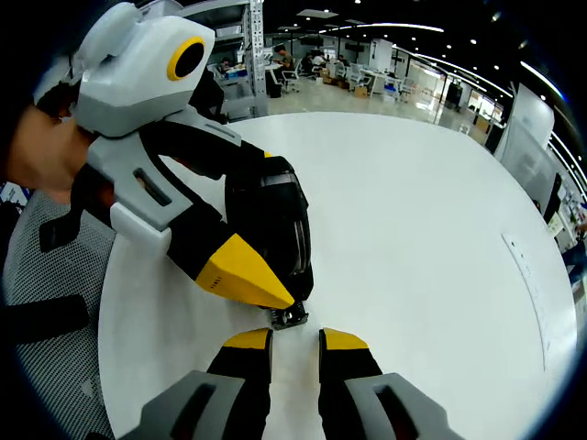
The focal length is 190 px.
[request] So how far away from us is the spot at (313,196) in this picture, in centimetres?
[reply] Maybe 22.3 cm.
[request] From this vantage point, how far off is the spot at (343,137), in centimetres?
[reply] That's 32.2 cm.
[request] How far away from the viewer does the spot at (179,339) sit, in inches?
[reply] The camera is 5.0 in from the spot at (179,339).
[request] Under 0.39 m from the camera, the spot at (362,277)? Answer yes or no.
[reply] yes
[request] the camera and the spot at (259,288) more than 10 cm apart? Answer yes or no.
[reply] no
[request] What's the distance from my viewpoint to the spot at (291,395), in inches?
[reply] The spot at (291,395) sits about 4.2 in away.
